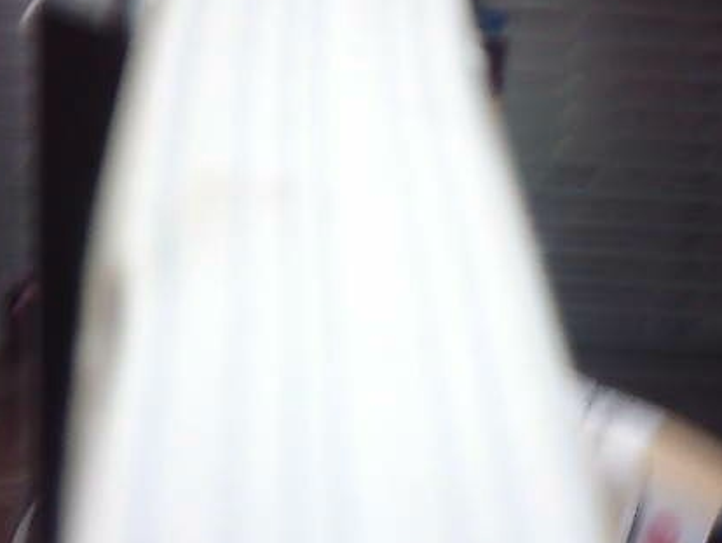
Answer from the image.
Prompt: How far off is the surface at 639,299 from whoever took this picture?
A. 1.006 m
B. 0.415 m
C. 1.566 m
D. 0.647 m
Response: C

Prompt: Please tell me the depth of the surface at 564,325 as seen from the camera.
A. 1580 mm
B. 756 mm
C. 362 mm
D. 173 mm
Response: A

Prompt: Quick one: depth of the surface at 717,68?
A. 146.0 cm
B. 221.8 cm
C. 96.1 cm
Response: A

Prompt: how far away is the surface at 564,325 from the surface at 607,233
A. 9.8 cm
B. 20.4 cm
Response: B

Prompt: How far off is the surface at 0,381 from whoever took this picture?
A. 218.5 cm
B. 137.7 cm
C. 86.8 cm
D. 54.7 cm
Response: B

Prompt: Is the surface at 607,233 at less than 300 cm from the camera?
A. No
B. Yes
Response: B

